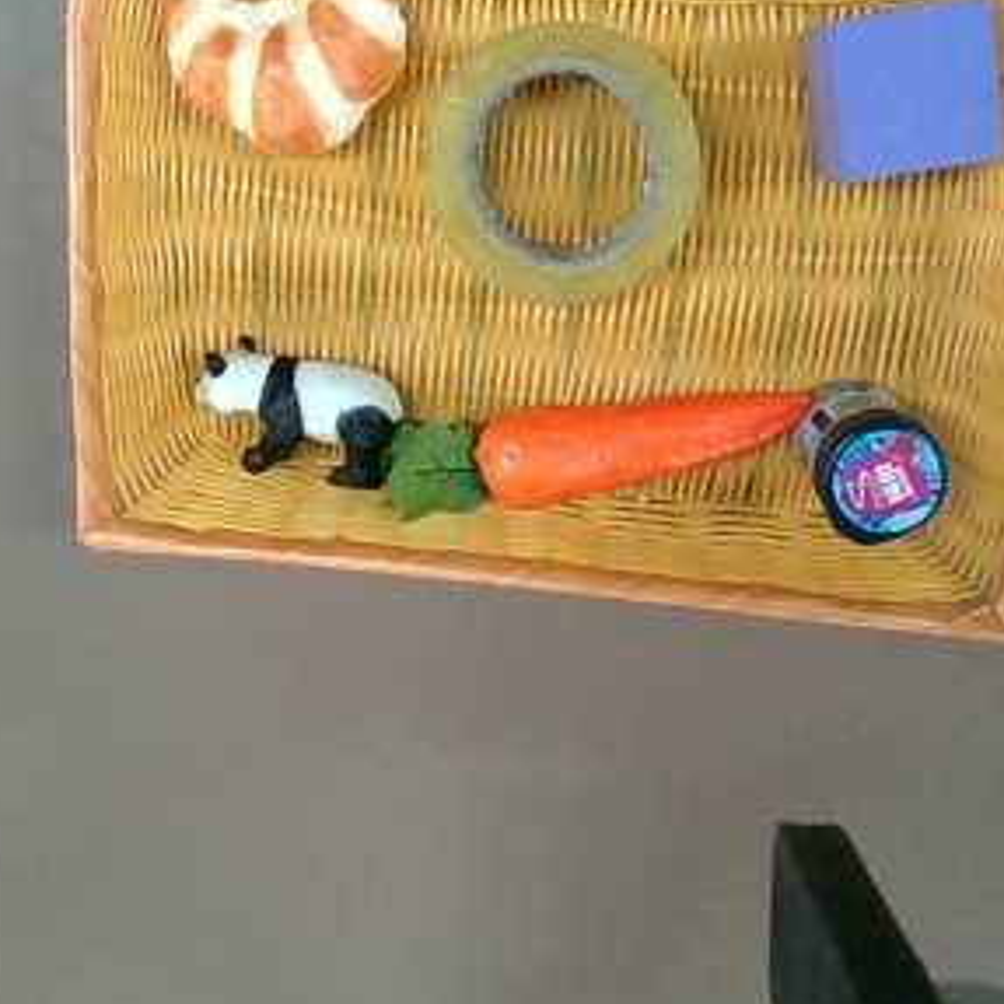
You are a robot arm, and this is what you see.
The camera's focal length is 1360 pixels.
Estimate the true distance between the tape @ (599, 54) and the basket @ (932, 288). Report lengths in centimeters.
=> Somewhere around 17.6 cm.
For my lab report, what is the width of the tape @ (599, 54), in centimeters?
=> It's about 10.8 cm across.
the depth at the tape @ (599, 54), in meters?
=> The tape @ (599, 54) sits about 0.527 m away.
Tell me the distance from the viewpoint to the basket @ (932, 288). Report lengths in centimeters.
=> About 57.2 cm from the camera.
